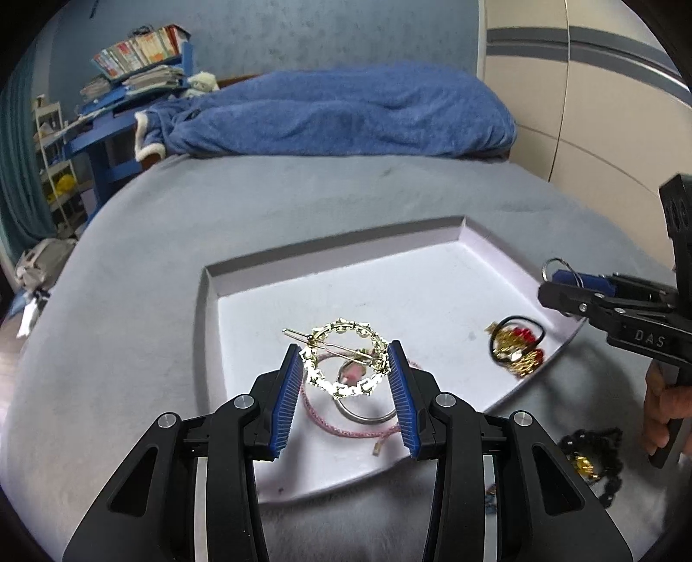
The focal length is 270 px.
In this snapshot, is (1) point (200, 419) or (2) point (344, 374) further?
(2) point (344, 374)

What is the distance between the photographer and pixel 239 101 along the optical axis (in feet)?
2.695

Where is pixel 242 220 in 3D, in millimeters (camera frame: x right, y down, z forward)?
(-148, -92, 353)

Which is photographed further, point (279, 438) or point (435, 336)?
point (435, 336)

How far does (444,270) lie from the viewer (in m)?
0.262

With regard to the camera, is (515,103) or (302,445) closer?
(302,445)

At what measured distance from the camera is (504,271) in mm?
254

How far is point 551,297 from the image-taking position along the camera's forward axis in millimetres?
142

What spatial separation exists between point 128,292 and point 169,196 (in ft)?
1.034

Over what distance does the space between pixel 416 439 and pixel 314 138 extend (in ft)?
2.799

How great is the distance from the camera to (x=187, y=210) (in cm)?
39.0

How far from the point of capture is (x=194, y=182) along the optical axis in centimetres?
51.5

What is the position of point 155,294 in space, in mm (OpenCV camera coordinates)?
(-200, 9, 226)

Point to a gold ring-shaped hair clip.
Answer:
(344, 365)

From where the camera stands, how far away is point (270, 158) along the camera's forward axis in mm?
678

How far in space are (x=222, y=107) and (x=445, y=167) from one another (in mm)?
760

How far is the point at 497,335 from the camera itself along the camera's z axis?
0.193 m

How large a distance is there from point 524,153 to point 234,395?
1823 millimetres

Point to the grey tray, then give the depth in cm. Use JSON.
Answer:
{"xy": [208, 311], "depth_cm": 18.7}
